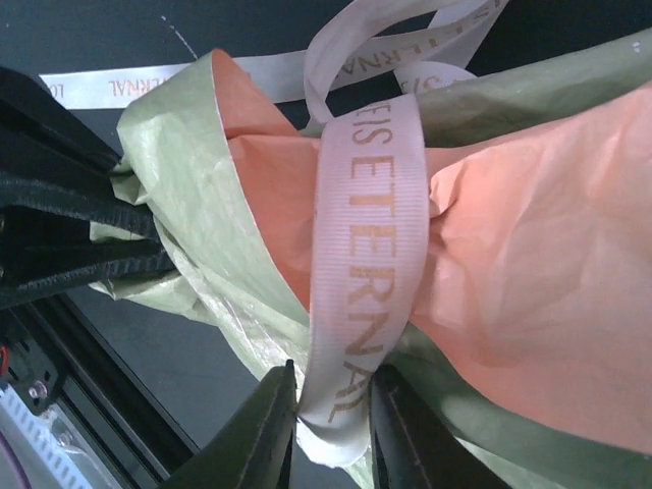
1. Kindly provide the distance between the ribbon at <367, 256> and pixel <599, 72>. [centimeters] A rough figure will do. Not visible? Then just say 'absent'.
6 cm
2. Does pixel <35, 214> or pixel <445, 324> sit farther from the camera?
Pixel <35, 214>
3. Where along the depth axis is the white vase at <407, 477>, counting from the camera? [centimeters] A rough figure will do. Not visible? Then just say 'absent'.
absent
